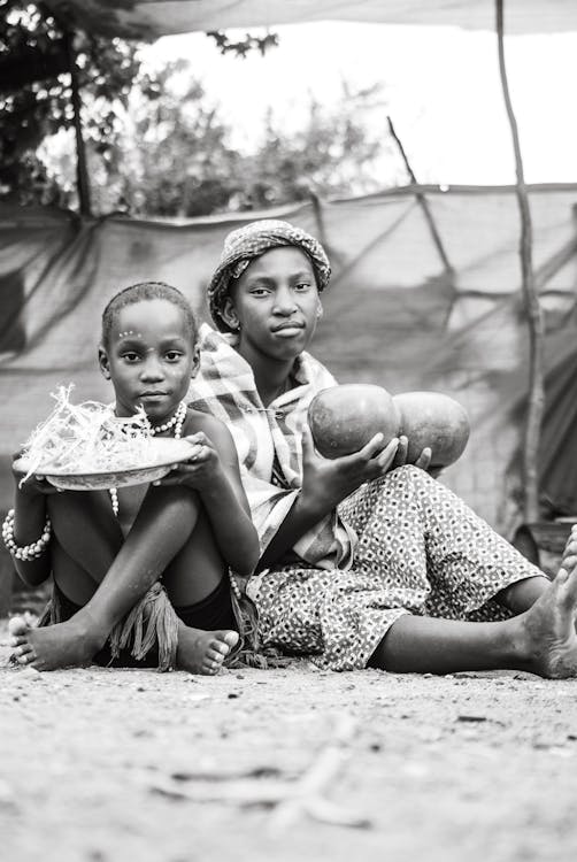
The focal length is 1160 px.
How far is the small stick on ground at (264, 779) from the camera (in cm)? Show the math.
Edge pixels: (152, 787), (347, 759)
Real span ≈ 28.9 cm
Span in the image = √((347 - 152)² + (787 - 759)²) = 197 px
Depth = focal length · real span / span in the image = 1160 · 28.9 / 197 = 170.2 cm
